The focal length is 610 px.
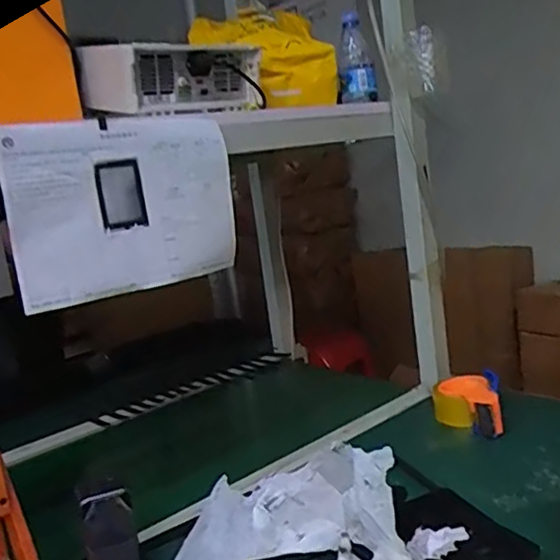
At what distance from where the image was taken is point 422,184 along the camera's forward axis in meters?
1.061

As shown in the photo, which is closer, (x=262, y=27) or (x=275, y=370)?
(x=262, y=27)

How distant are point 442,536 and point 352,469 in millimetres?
100

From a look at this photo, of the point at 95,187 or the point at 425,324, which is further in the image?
the point at 425,324

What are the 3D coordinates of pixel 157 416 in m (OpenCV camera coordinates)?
(-0.261, 0.291, 1.308)

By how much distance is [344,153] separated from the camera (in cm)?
278.4

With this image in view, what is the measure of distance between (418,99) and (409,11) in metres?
0.140

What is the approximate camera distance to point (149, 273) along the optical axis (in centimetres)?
77.4

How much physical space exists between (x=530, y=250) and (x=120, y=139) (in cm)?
195.5

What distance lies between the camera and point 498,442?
2.964 ft

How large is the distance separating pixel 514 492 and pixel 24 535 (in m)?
0.580

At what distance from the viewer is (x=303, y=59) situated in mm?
963

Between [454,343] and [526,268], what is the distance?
0.393 metres

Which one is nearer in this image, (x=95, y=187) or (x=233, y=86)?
(x=95, y=187)

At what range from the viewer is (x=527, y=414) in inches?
36.38

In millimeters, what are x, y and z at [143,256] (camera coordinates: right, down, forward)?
(-171, -29, 764)

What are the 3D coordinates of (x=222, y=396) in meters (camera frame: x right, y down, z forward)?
(-0.129, 0.262, 1.378)

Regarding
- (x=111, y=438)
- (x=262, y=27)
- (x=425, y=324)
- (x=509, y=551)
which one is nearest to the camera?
(x=509, y=551)

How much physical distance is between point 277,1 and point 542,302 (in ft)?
5.297

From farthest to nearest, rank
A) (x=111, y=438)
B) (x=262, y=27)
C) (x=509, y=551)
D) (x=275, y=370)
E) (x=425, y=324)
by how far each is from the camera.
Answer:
(x=275, y=370), (x=111, y=438), (x=425, y=324), (x=262, y=27), (x=509, y=551)

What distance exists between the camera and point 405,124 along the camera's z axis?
3.368 feet

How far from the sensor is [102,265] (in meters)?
0.731

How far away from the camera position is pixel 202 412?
138.0 cm
